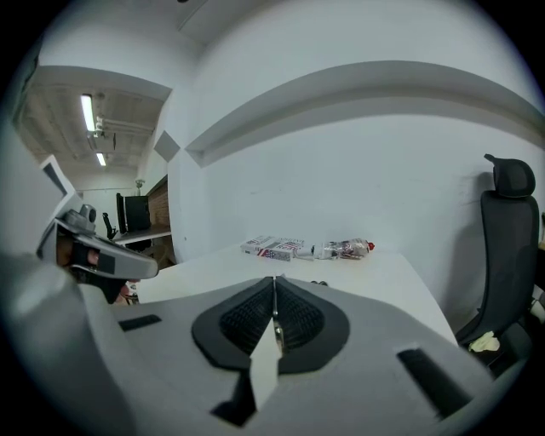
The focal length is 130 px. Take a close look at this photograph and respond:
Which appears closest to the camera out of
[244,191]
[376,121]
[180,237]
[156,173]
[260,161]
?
[376,121]

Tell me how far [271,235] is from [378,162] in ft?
2.007

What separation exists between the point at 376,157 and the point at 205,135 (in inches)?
39.62

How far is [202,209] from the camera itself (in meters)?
1.020

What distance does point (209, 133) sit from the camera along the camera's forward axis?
0.734 m

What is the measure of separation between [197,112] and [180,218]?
0.846 meters

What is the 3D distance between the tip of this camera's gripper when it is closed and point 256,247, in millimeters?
456

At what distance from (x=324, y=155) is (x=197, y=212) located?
1.015 metres

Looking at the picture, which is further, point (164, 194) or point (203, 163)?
point (164, 194)

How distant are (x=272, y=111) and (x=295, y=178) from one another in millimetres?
411

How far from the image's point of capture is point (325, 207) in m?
0.535

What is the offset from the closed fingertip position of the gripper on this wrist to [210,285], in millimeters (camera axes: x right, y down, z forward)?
(-176, 153, 219)

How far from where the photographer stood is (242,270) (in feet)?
1.369

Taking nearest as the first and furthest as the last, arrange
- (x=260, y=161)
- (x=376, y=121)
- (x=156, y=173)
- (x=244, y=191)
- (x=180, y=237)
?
(x=376, y=121) → (x=260, y=161) → (x=244, y=191) → (x=180, y=237) → (x=156, y=173)

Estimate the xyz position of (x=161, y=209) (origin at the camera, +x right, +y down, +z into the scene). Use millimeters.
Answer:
(-2089, -112, 1945)

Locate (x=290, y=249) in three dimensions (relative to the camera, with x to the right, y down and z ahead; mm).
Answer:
(68, 137, 491)

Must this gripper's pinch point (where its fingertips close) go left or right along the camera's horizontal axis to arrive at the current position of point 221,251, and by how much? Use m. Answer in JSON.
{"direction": "left", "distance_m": 0.250}

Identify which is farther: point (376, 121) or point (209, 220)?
point (209, 220)

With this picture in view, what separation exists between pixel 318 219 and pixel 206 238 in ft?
3.124

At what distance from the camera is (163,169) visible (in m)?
1.373

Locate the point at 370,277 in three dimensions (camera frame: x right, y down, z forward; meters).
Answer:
(0.281, 0.180, 0.296)

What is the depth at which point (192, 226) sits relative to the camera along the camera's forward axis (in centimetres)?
95.2

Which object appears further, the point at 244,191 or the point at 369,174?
the point at 244,191

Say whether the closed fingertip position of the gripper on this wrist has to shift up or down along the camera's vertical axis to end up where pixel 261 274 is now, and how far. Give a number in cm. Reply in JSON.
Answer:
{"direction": "down", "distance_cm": 13.8}

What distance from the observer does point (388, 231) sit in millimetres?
407

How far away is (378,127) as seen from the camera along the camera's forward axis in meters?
0.371

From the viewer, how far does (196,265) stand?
0.449 metres
